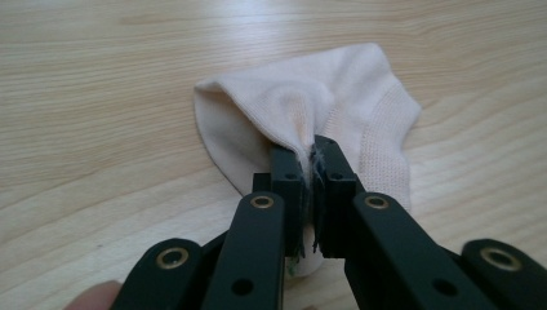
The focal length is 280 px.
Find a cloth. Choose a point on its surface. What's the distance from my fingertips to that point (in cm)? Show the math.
Where the fingertips would meet: pixel (298, 160), depth ≈ 11.2 cm
Cloth: pixel (330, 93), depth ≈ 11.8 cm
Forward = object depth - fingertip depth = 11.8 - 11.2 = 0.6 cm
Right of the fingertips ≈ 1.4 cm
Down from the fingertips ≈ -2.8 cm
Distance = √(forward² + right² + down²) = √(0.6² + 1.4² + (-2.8)²) = 3.2 cm
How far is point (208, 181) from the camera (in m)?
0.11
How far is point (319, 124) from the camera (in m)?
0.11
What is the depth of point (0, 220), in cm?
9.9
